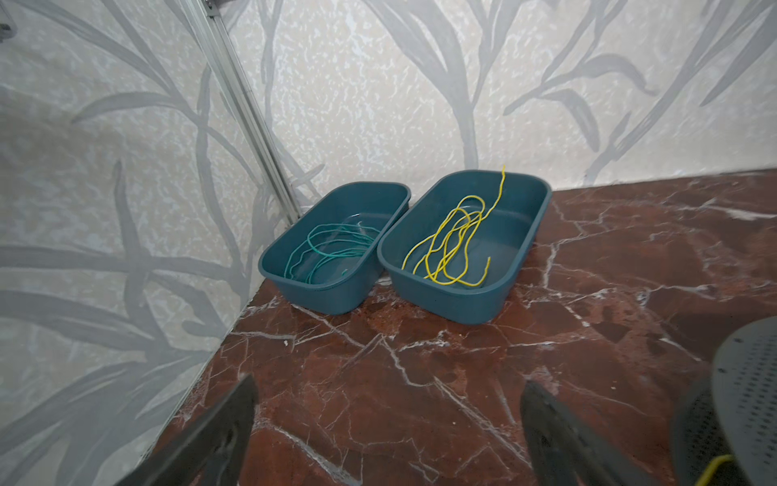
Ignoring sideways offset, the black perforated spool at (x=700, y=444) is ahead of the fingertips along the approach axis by 4.9 cm.
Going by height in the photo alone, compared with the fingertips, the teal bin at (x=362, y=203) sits higher.
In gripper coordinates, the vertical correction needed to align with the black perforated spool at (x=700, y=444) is 12.0 cm down.
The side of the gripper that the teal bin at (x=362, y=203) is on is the left.
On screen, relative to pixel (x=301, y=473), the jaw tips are higher.
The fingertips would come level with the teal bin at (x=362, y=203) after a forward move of 43.4 cm.
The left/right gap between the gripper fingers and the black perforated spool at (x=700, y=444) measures 22.5 cm to the right.
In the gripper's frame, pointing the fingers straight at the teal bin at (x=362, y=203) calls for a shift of 4.0 cm to the left and 8.4 cm down.
